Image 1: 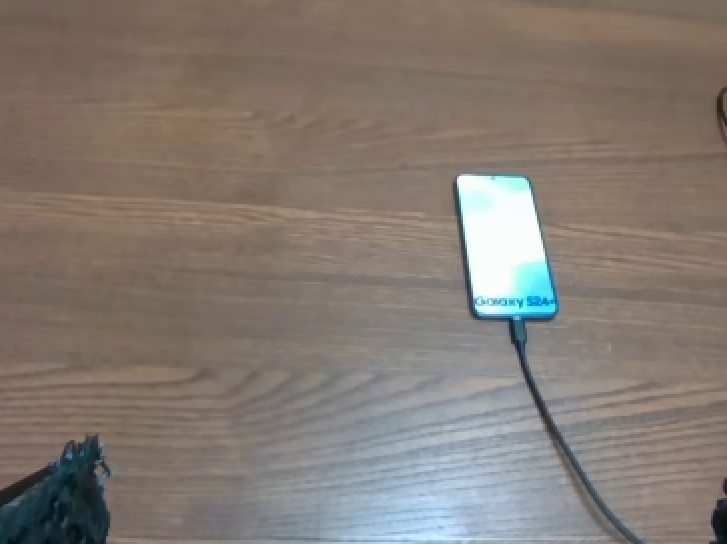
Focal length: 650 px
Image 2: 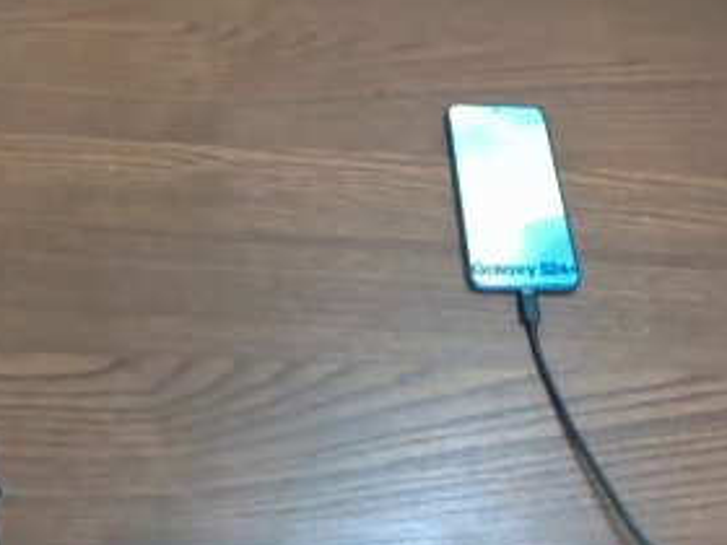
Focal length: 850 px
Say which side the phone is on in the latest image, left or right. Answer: Right
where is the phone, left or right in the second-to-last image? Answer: Right
